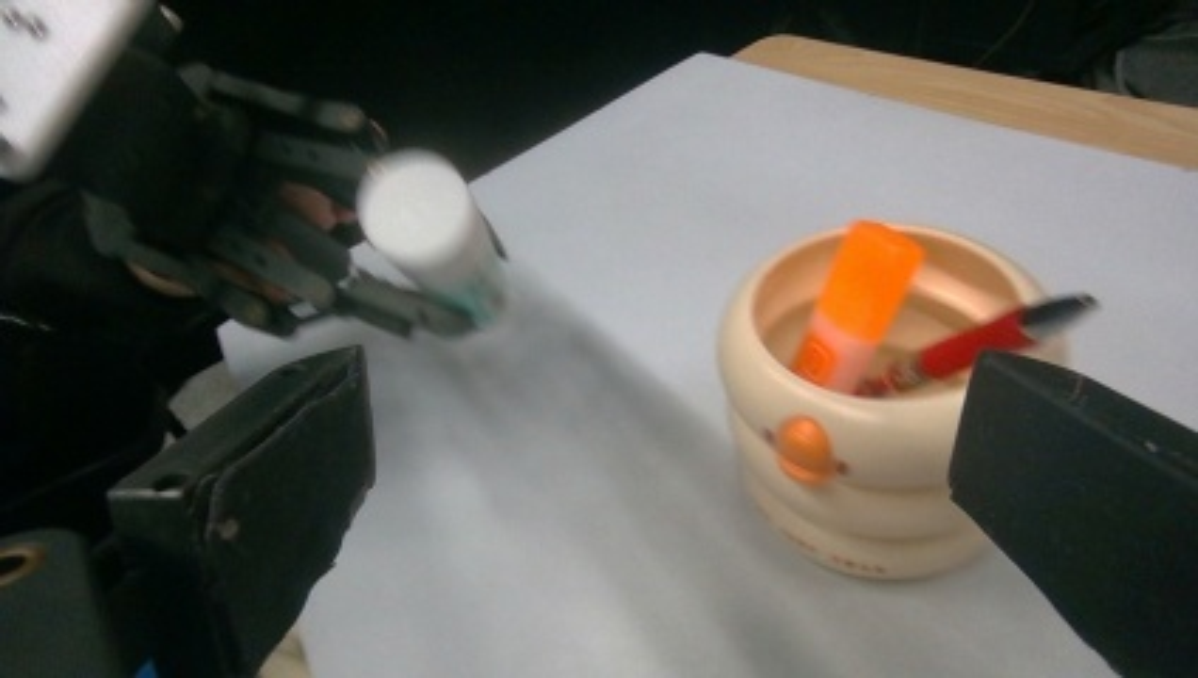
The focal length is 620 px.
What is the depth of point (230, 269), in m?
0.206
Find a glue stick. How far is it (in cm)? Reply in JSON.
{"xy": [880, 255], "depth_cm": 20.2}
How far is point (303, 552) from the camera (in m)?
0.067
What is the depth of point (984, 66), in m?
1.357
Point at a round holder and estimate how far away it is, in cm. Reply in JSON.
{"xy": [851, 492], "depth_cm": 18.9}
